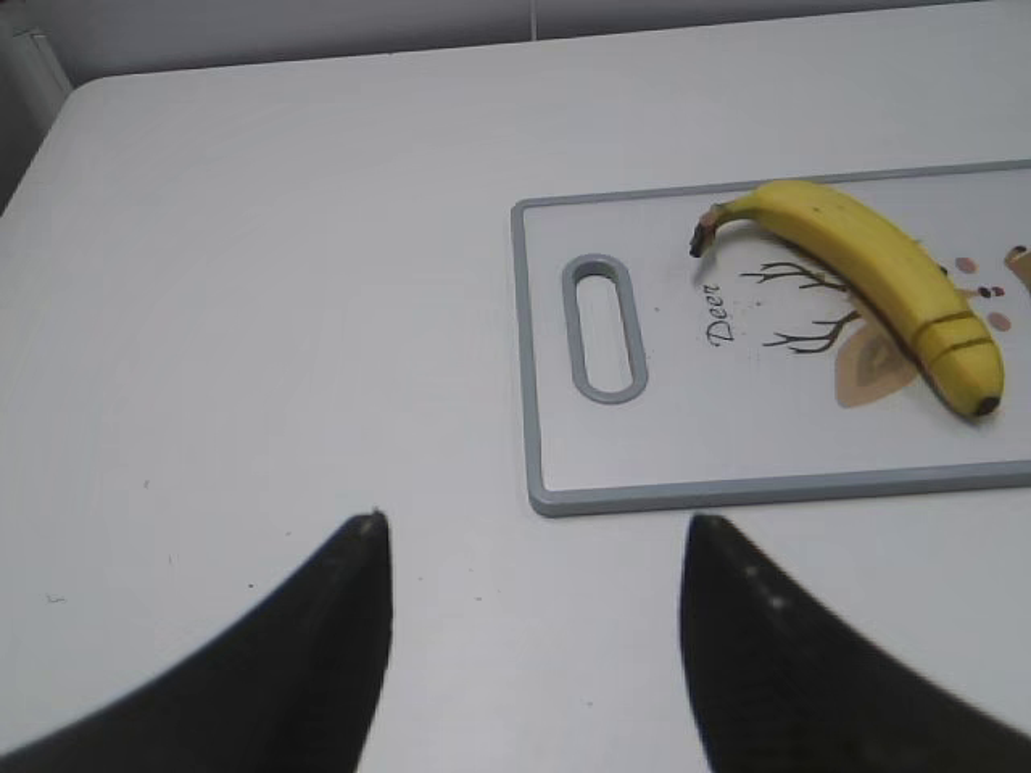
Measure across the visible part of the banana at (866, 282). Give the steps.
Actual size ≈ 16.2 cm
Endpoints: (731, 202), (1001, 363)
Size in pixels = √((1001 − 731)² + (363 − 202)²) = 314 px
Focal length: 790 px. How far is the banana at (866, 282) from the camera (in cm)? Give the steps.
Distance = focal length × actual size / size in pixels = 790 × 16.2 / 314 = 40.8 cm
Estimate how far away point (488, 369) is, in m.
0.433
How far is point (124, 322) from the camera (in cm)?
47.6
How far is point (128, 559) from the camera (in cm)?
37.6
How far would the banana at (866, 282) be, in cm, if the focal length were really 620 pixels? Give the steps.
Distance = focal length × actual size / size in pixels = 620 × 16.2 / 314 = 32.0 cm
